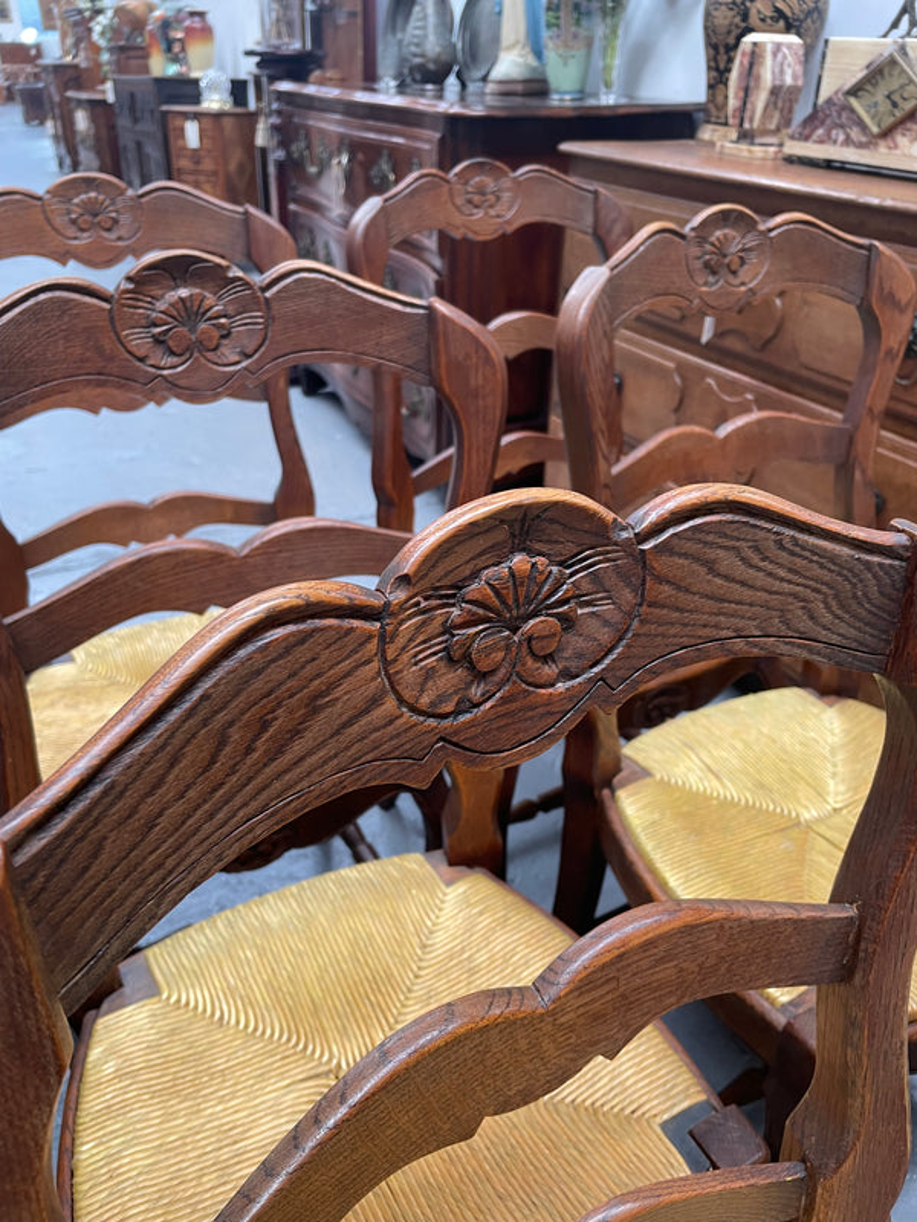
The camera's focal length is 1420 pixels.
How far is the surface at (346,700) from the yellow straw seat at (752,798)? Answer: ~58.5 cm
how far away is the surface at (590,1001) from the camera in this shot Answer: ~73.9 cm
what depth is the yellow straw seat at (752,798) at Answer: ~119.1 cm
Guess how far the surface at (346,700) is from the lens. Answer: ~70.3 cm
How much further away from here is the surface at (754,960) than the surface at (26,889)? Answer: ~11.3 cm
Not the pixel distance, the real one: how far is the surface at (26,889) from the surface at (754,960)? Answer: ~38.7 cm
